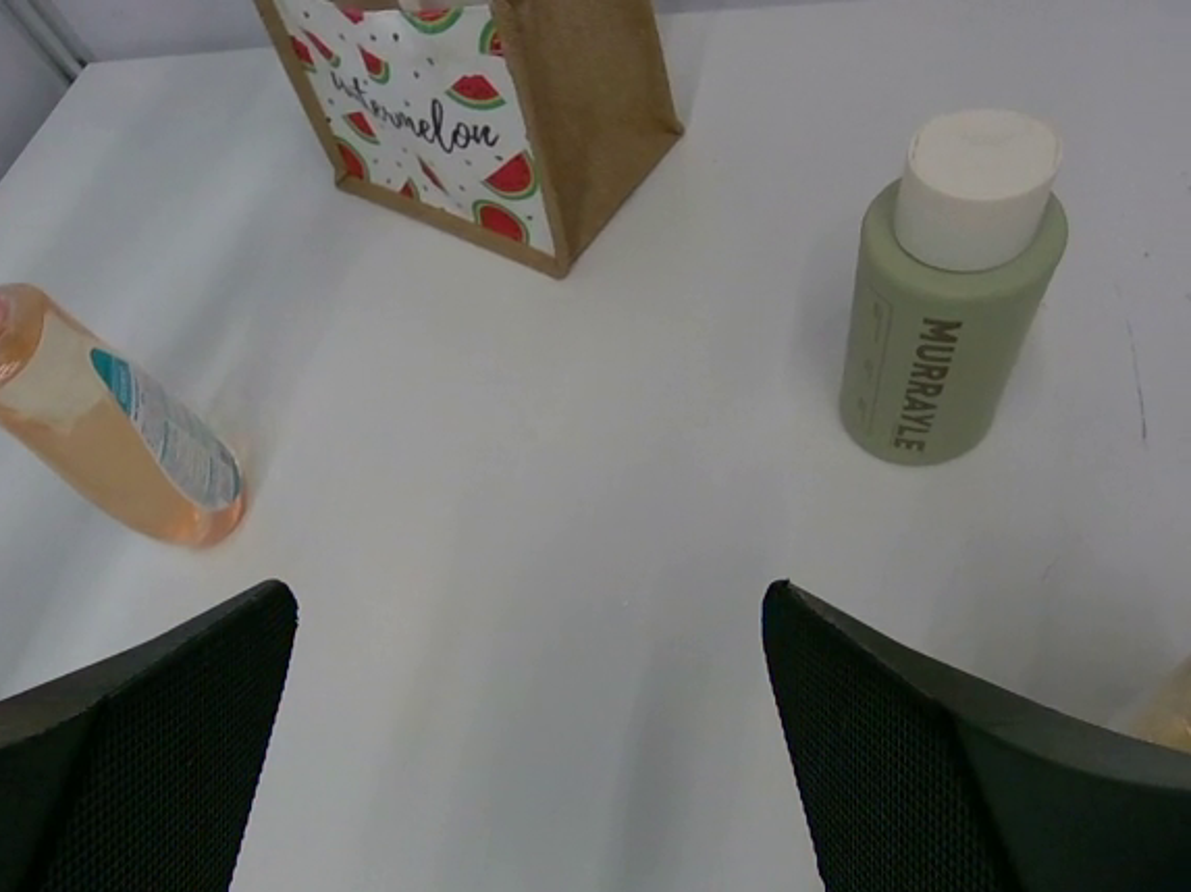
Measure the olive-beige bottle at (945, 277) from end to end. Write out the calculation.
Physical size ≈ 15.6 cm
Opposite edges: (872, 452), (1015, 112)
Size in pixels = √((1015 − 872)² + (452 − 112)²) = 369 px
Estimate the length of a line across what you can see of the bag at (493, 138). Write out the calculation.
Physical size ≈ 24.3 cm
Opposite edges: (321, 138), (676, 138)
Size in pixels = 676 − 321 = 355 px
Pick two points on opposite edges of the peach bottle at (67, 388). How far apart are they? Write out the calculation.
Physical size ≈ 5.8 cm
Opposite edges: (27, 445), (101, 342)
Size in pixels = √((101 − 27)² + (445 − 342)²) = 127 px
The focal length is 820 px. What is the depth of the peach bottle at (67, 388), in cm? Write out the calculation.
Distance from the camera = focal length × physical size / size in pixels = 820 × 5.8 / 127 = 37.4 cm
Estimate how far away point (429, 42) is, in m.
0.411
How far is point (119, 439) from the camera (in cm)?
39.0
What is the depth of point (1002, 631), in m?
0.340
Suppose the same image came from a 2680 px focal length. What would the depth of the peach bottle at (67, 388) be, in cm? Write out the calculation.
Distance from the camera = focal length × physical size / size in pixels = 2680 × 5.8 / 127 = 122.4 cm
